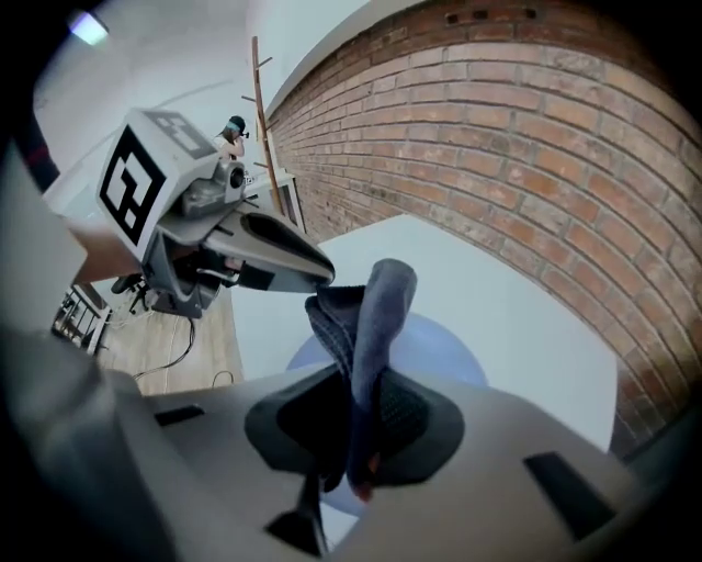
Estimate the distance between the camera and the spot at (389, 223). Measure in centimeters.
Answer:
52.5cm
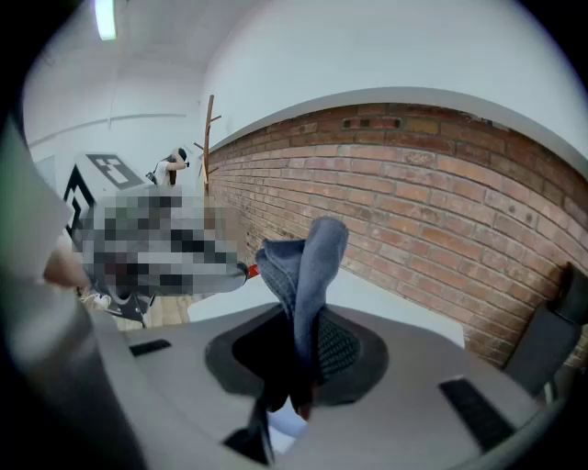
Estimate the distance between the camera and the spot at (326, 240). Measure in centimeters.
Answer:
10.5cm
